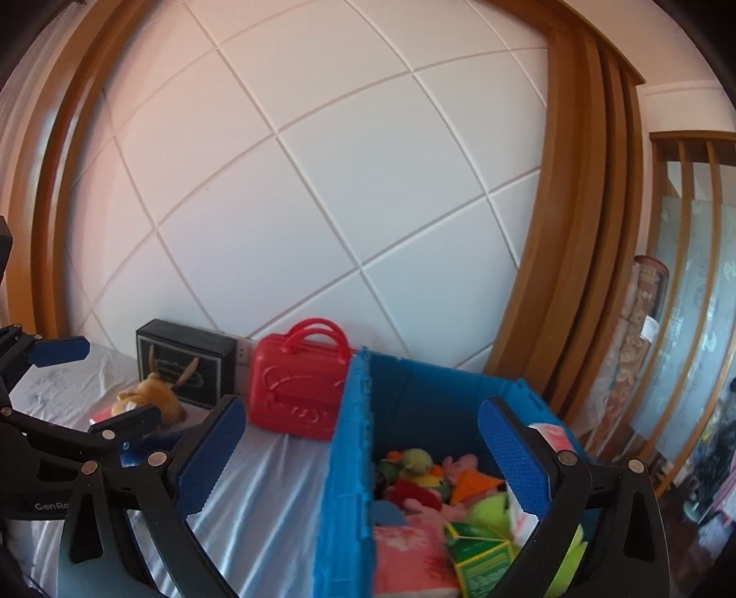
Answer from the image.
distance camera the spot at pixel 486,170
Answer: Around 26.2 inches
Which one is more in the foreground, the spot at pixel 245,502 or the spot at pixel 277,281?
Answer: The spot at pixel 245,502
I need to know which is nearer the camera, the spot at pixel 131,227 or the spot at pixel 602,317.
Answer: The spot at pixel 131,227
